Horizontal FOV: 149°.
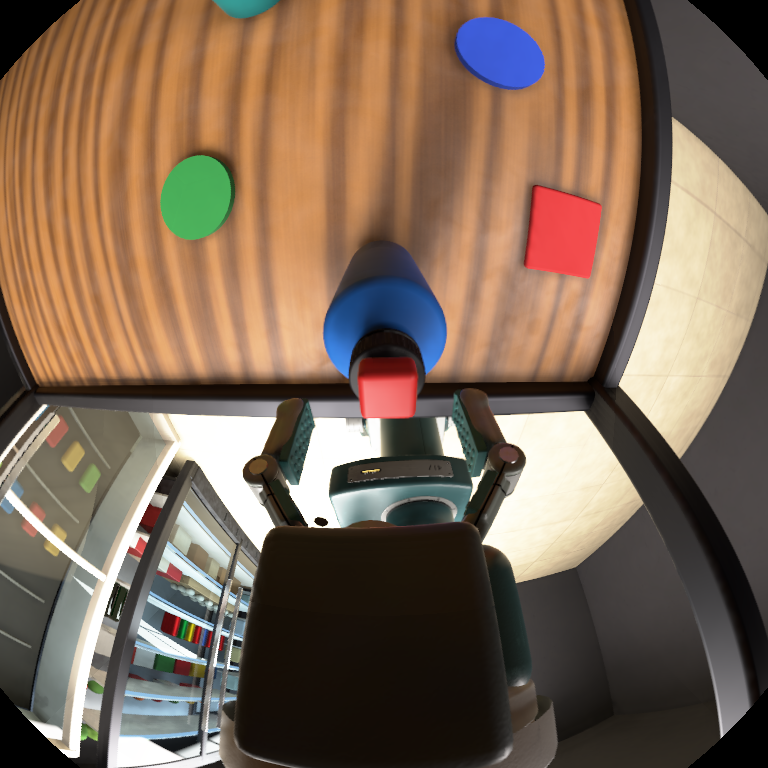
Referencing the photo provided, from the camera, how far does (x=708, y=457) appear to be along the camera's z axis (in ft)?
5.403

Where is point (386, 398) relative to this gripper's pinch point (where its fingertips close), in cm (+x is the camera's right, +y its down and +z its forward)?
(0.2, -0.7, -1.1)

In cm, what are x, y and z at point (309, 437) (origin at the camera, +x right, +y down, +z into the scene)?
(-3.1, 2.2, 11.8)

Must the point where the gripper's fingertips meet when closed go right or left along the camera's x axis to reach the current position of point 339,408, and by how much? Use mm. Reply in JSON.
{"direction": "left", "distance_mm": 51}

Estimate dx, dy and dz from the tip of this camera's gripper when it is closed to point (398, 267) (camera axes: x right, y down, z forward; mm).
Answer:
(9, -77, 34)

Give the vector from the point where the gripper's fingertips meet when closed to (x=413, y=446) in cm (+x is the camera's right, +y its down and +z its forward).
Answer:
(7.0, 13.5, 56.4)

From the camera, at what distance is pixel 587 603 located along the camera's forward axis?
121.64 inches

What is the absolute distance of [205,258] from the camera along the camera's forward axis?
256mm

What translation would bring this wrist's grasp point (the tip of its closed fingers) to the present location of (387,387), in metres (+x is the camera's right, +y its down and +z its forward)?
(0.002, -0.011, -0.013)

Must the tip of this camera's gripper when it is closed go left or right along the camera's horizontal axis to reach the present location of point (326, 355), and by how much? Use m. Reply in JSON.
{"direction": "left", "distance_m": 0.064}

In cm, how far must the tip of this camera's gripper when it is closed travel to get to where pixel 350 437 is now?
153.1

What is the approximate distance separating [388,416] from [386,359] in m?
0.022

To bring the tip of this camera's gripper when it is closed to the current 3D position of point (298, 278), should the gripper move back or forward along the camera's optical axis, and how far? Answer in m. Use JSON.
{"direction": "forward", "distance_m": 0.157}

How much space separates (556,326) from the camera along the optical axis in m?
0.309

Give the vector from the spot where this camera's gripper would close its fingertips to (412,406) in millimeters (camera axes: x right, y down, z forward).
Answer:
(12, -4, -8)

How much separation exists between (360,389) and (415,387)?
2.0cm

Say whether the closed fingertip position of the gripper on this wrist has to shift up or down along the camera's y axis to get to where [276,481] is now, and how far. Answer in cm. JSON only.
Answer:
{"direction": "down", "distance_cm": 1.8}

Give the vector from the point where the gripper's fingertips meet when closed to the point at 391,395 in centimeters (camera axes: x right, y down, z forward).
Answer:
(0.4, -0.8, -1.1)

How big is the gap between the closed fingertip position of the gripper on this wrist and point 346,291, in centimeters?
6.2
